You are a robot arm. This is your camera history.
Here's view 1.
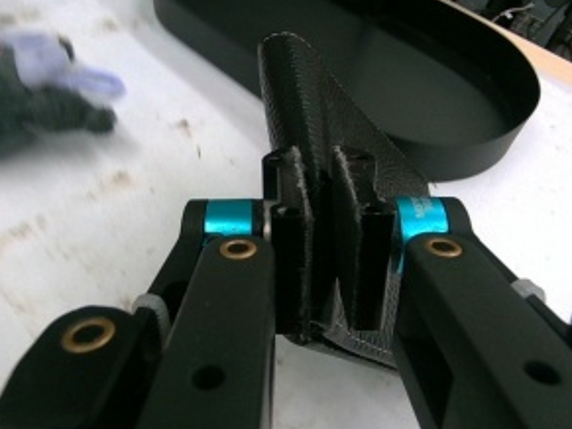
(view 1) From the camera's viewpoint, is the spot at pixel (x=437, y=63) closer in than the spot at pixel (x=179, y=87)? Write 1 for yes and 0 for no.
0
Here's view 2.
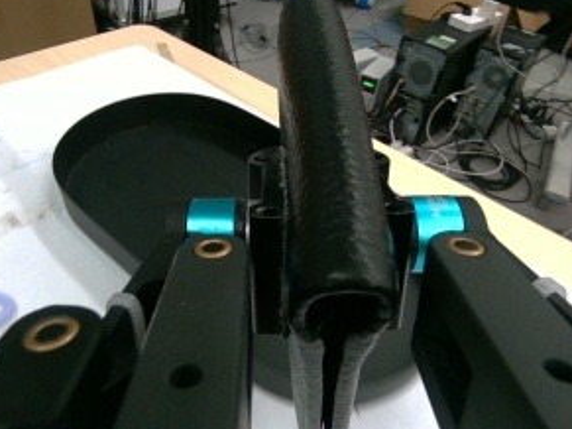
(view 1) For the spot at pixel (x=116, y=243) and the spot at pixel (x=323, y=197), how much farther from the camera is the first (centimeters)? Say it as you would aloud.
nine centimetres
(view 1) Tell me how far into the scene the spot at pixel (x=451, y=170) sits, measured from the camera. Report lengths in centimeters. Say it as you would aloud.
twenty-three centimetres
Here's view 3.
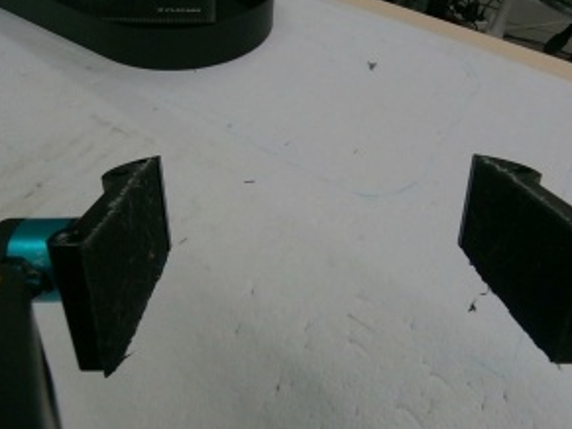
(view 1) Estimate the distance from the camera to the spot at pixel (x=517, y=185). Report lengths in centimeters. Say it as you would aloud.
twenty-four centimetres
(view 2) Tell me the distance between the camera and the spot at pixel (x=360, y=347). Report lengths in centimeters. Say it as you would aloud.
eight centimetres
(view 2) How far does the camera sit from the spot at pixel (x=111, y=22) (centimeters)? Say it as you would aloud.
one hundred sixty-two centimetres
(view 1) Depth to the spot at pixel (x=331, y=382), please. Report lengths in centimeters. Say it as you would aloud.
seventeen centimetres
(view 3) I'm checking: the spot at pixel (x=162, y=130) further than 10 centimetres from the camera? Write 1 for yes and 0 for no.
1
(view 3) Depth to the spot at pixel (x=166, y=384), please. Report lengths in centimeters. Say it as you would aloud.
sixteen centimetres
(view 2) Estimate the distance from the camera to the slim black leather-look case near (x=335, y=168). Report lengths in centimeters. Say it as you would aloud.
eight centimetres
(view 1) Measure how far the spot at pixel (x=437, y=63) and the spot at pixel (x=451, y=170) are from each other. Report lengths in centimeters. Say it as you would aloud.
twelve centimetres
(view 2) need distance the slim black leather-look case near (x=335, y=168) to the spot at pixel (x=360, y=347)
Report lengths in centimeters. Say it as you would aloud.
three centimetres
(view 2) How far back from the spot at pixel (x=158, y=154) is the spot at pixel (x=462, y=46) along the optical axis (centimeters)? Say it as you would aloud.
one hundred centimetres
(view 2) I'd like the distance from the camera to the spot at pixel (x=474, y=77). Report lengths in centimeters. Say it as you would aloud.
one hundred forty-six centimetres
